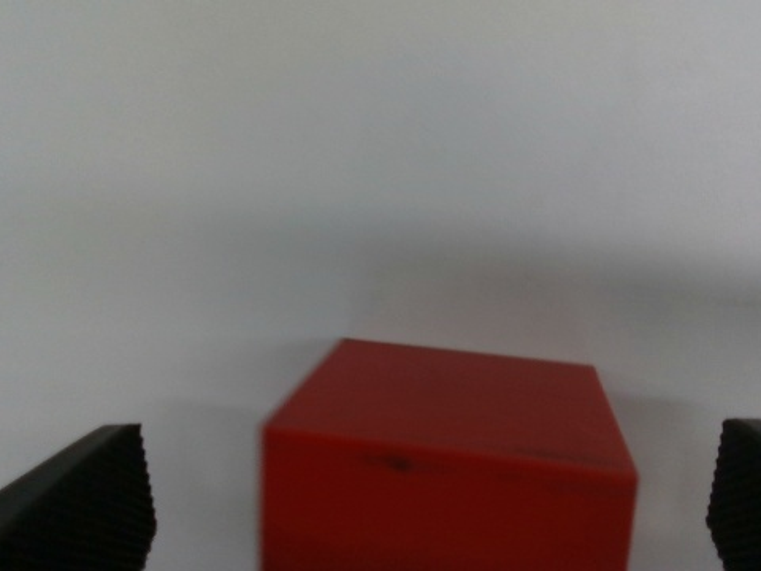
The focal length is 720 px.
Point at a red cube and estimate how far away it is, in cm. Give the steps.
Position in the image: (446, 460)
Edges: (262, 455), (630, 455)
Apparent size = 630 − 262 = 368 px
Actual size ≈ 6.0 cm
Depth = focal length × actual size / apparent size = 720 × 6.0 / 368 = 11.7 cm
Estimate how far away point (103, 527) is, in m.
0.107
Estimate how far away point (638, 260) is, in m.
0.140
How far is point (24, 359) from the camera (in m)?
0.160
